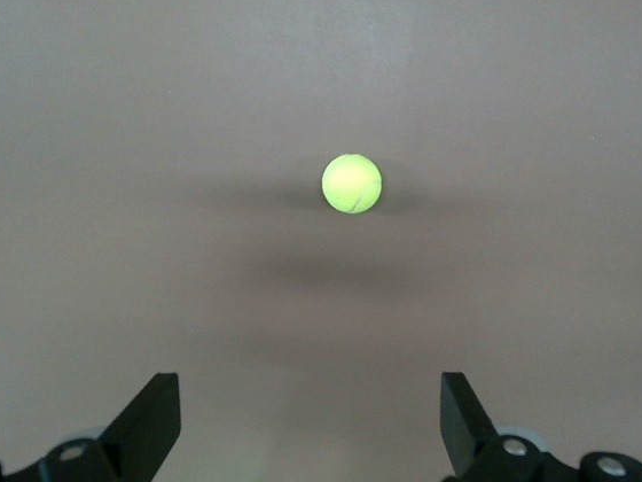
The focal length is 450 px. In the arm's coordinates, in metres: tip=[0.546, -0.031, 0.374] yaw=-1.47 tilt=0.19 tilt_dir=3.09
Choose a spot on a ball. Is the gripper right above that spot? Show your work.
Ball: pixel (350, 183)
Where the gripper would land: (338, 187)
Error right in the picture ≈ 0.014 m
Error up in the picture ≈ 0.006 m
Picture right, in the arm's axes = (cos(yaw), sin(yaw)) = (cos(-1.47), sin(-1.47)) = (0.101, -0.995)
Picture up, in the arm's axes = (-sin(yaw), cos(yaw)) = (0.995, 0.101)
Move = error right × picture right + error up × picture up = 0.014 × (0.101, -0.995) + 0.006 × (0.995, 0.101) = (0.007, -0.013) m
Target = tip + move = (0.546, -0.031) + (0.007, -0.013) = (0.553, -0.044) m
Distance to move = √(0.007² + (-0.013)²) = 0.015 m
Lined up (within 0.02 m)? 0.015 < 0.02, so yes
